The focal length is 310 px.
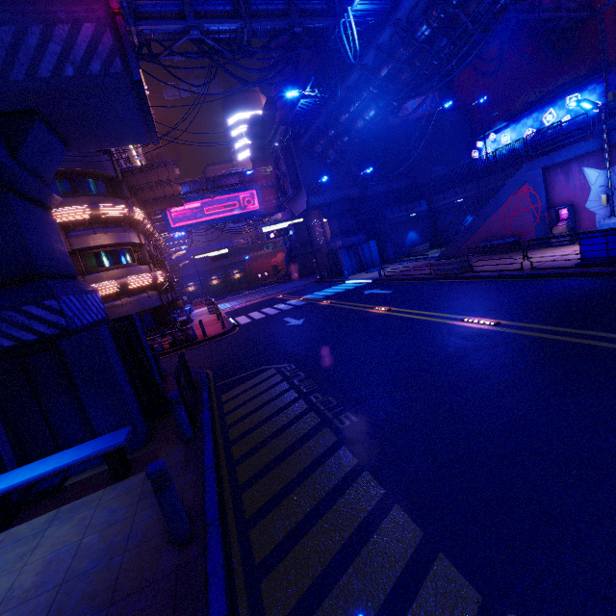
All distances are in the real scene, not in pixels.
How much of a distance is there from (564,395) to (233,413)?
6.56 meters

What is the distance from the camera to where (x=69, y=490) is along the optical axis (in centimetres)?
572

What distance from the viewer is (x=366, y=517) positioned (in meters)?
3.72

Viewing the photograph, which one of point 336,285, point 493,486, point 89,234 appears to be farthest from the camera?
point 336,285

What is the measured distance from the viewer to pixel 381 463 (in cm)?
452

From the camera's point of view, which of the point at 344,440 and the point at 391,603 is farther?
the point at 344,440

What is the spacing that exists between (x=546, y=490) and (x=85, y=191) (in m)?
25.4

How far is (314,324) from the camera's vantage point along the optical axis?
1445 centimetres

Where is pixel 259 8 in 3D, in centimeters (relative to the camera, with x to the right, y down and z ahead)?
(-233, -1435, 1474)

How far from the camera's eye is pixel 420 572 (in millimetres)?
2975

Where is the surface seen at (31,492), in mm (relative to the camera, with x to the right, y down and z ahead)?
(-5166, 3441, 5750)

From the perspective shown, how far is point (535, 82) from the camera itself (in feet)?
88.0

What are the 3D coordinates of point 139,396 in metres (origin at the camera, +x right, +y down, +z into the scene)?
(-4.29, 2.24, 7.82)

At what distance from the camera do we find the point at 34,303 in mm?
6219

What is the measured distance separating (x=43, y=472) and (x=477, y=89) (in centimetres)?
4241

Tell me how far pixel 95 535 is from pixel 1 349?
13.9 ft

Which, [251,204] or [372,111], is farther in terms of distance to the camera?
[251,204]

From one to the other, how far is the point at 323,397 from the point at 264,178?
4411 cm

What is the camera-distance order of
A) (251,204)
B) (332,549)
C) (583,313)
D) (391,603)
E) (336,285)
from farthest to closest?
1. (251,204)
2. (336,285)
3. (583,313)
4. (332,549)
5. (391,603)

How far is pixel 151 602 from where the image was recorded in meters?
3.20

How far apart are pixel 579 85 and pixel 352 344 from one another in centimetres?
2981

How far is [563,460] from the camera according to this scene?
3.75 metres

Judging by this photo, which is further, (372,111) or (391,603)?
(372,111)
